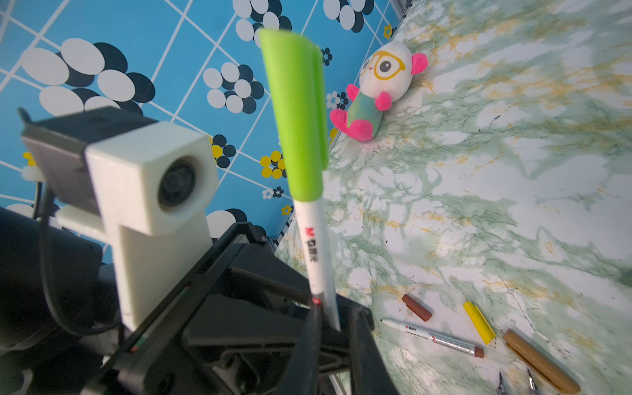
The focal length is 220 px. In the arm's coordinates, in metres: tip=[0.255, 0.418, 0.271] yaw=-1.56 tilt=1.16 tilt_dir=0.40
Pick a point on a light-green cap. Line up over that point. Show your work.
Light-green cap: at (293, 58)
Spot straight below the gripper: (334, 317)
Offset right in the image ≈ 0.044 m (measured in the arm's xy plane; from this camera angle, the point appears left of the landing spot)
Offset up in the image ≈ 0.045 m
Image right, in the arm's axes = (cos(yaw), sin(yaw)) = (cos(-1.56), sin(-1.56)) = (0.011, -1.000)
Image up, in the arm's axes = (-sin(yaw), cos(yaw)) = (1.000, 0.011)
Move = offset right · image right + offset up · image up = 0.044 · (0.011, -1.000) + 0.045 · (1.000, 0.011) = (0.045, -0.044) m
New position = tip + move = (0.255, 0.418) + (0.045, -0.044) = (0.300, 0.374) m
Length of the move = √(0.045² + (-0.044)²) = 0.063 m
Lined up already (within 0.02 m)? 0.063 ≥ 0.02, so no
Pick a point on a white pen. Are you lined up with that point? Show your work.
White pen: at (466, 347)
Spot straight below the gripper: (334, 317)
Offset right in the image ≈ -0.009 m (measured in the arm's xy plane; from this camera angle, the point appears right of the landing spot)
Offset up in the image ≈ -0.020 m
Image right, in the arm's axes = (cos(yaw), sin(yaw)) = (cos(-1.56), sin(-1.56)) = (0.011, -1.000)
Image up, in the arm's axes = (-sin(yaw), cos(yaw)) = (1.000, 0.011)
Move = offset right · image right + offset up · image up = -0.009 · (0.011, -1.000) + (-0.020) · (1.000, 0.011) = (-0.020, 0.009) m
New position = tip + move = (0.255, 0.418) + (-0.020, 0.009) = (0.235, 0.427) m
Length of the move = √((-0.020)² + 0.009²) = 0.022 m
Lined up (within 0.02 m)? 0.022 ≥ 0.02, so no
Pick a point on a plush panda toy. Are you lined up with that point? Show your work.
Plush panda toy: at (389, 67)
Spot straight below the gripper: (334, 317)
Offset right in the image ≈ -0.004 m
Offset up in the image ≈ 0.396 m
Image right, in the arm's axes = (cos(yaw), sin(yaw)) = (cos(-1.56), sin(-1.56)) = (0.011, -1.000)
Image up, in the arm's axes = (-sin(yaw), cos(yaw)) = (1.000, 0.011)
Move = offset right · image right + offset up · image up = -0.004 · (0.011, -1.000) + 0.396 · (1.000, 0.011) = (0.396, 0.008) m
New position = tip + move = (0.255, 0.418) + (0.396, 0.008) = (0.651, 0.426) m
Length of the move = √(0.396² + 0.008²) = 0.396 m
Lined up (within 0.02 m)? 0.396 ≥ 0.02, so no
